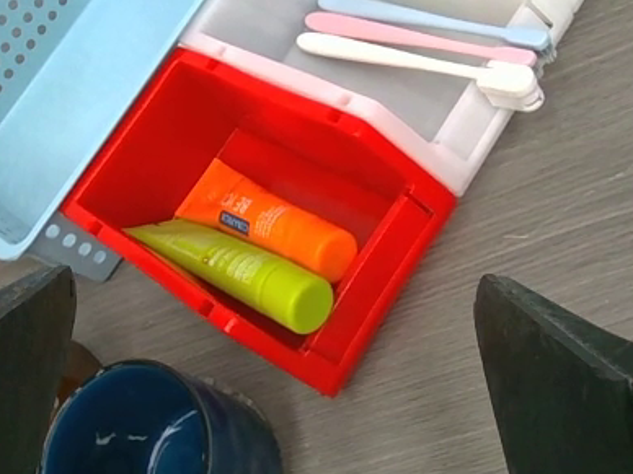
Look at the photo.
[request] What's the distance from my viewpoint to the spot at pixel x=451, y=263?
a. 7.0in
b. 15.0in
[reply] b
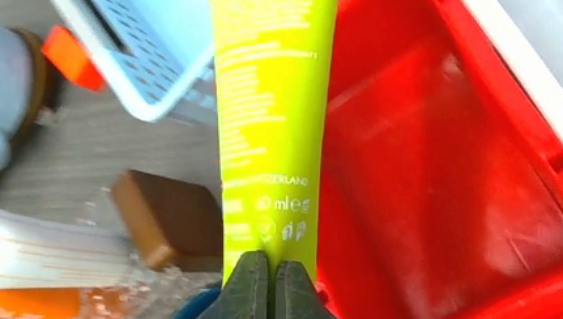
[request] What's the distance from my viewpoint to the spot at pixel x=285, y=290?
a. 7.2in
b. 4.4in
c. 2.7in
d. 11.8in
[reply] b
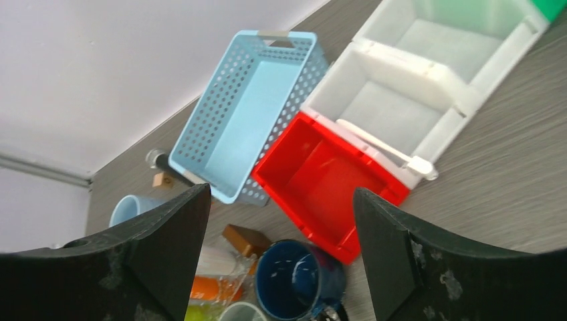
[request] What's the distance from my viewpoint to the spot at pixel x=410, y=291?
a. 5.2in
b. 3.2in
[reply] b
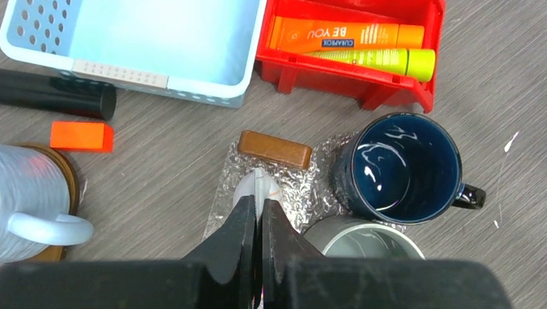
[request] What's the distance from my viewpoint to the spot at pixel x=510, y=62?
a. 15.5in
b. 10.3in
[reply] a
